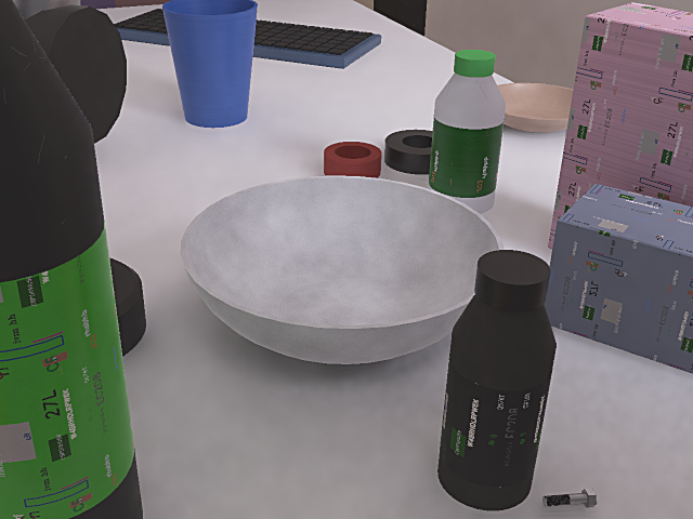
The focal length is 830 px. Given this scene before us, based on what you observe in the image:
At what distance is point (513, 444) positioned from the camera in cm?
36.8

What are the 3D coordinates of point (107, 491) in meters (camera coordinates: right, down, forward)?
(-0.097, 0.094, 0.332)

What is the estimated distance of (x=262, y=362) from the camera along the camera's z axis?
1.582ft

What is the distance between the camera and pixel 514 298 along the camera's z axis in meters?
0.339

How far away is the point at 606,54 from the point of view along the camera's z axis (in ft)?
1.745

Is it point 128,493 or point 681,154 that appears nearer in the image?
point 128,493

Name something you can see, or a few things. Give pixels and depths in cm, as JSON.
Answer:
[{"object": "bowl", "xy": [338, 265], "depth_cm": 57.1}, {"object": "bottle", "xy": [468, 132], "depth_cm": 62.8}]

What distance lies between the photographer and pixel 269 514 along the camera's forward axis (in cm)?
38.0

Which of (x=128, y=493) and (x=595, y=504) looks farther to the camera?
(x=595, y=504)

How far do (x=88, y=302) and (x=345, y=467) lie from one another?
172mm

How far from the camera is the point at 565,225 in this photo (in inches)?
19.31

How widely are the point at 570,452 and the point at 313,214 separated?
0.246 metres

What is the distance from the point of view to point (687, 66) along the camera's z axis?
0.498m

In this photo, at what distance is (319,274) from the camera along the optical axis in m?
0.564

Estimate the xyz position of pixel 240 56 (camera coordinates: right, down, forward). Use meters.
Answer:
(-0.102, -0.196, 0.795)

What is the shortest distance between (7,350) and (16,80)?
3.59 inches

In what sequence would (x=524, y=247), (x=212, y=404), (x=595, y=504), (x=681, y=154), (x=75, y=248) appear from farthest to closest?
(x=524, y=247)
(x=681, y=154)
(x=212, y=404)
(x=595, y=504)
(x=75, y=248)

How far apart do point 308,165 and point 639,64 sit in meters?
0.313
